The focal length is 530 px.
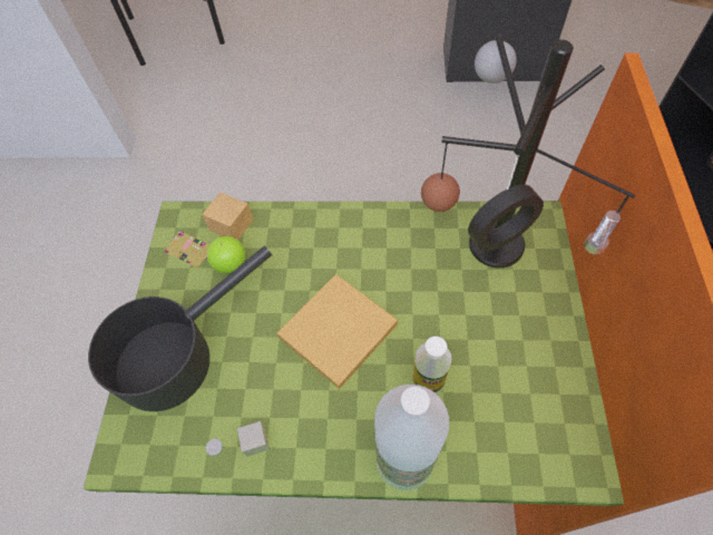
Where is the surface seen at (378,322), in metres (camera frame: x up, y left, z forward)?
(-0.096, -0.038, 0.928)

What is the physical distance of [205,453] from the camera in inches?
33.36

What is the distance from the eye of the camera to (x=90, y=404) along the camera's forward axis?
1645mm

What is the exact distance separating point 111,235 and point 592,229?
169.0cm

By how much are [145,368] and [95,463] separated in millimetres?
164

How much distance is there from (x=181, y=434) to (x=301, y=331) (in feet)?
0.837

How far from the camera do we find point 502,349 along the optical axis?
91.6 cm

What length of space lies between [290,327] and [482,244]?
0.375m

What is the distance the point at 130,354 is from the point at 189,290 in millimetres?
154

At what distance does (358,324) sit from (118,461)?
0.443 m

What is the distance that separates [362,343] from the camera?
2.983 feet

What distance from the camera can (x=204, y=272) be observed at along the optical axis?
1.022 m

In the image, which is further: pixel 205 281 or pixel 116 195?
pixel 116 195

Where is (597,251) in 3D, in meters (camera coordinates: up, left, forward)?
(0.024, -0.364, 0.802)

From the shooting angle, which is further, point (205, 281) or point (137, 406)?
point (205, 281)

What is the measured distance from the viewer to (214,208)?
103.1 cm

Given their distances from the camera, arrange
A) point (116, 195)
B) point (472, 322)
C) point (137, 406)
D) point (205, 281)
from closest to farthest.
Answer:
point (137, 406)
point (472, 322)
point (205, 281)
point (116, 195)

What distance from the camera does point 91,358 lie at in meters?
0.844

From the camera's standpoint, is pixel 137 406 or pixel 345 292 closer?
pixel 137 406

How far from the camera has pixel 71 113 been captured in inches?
77.60

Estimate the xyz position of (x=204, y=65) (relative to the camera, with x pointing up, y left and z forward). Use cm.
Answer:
(93.4, 70.2, 245.3)

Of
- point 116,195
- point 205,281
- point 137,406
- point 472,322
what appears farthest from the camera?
point 116,195

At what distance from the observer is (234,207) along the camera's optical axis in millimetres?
1030
